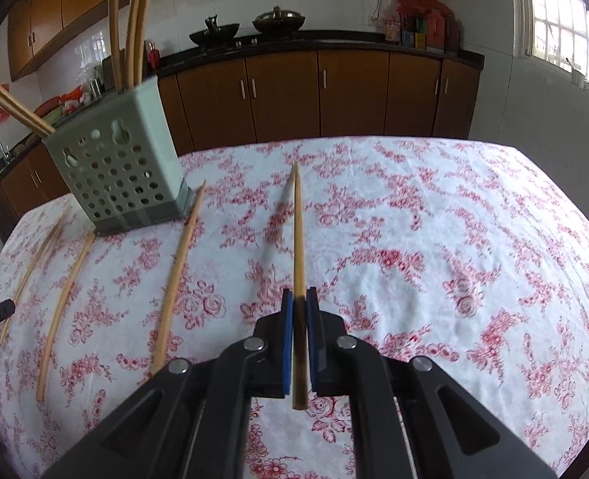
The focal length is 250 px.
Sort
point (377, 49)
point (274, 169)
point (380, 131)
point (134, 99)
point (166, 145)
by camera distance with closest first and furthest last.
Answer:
1. point (134, 99)
2. point (166, 145)
3. point (274, 169)
4. point (377, 49)
5. point (380, 131)

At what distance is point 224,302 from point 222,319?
1.4 centimetres

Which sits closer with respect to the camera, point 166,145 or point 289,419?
point 289,419

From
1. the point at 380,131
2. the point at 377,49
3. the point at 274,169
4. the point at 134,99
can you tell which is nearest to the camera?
the point at 134,99

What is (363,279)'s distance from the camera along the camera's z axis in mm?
173

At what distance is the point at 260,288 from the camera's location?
0.175 meters

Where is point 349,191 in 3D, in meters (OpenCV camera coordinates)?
(0.058, -0.051, 0.251)

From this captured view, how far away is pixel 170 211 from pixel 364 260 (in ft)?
0.639

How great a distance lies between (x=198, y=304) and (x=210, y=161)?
22.2cm

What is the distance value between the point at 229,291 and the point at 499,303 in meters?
0.217

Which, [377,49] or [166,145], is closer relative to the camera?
[166,145]

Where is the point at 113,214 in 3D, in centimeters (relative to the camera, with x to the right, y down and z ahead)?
(-20.0, -2.6, 21.5)

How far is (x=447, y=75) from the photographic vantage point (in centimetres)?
105.7

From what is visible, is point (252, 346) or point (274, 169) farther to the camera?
point (274, 169)

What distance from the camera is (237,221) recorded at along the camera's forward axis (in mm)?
228

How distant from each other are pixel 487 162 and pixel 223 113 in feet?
4.158

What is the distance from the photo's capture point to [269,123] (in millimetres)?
1269

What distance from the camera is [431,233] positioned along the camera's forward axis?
7.90 inches

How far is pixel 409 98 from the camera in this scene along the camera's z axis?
3.913 ft

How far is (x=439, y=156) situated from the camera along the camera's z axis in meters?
0.308

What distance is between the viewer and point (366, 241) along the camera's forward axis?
7.89 inches

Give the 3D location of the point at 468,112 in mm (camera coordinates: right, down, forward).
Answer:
(1239, -901, 1244)

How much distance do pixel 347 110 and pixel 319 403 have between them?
1442mm
